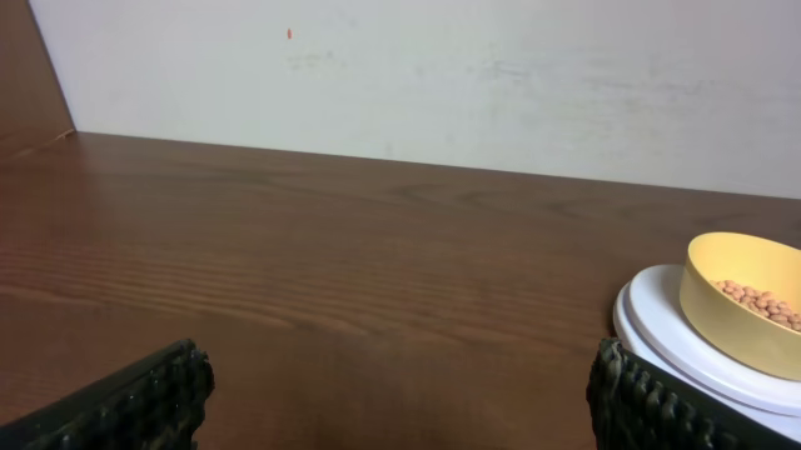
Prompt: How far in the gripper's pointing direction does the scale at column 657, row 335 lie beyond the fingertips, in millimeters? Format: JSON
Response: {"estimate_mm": 149}

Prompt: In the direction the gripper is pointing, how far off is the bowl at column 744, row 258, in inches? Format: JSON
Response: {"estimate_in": 8.2}

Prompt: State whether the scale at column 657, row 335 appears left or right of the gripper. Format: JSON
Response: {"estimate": "right"}

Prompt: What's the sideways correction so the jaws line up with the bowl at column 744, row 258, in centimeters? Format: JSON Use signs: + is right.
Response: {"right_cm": 27.2}

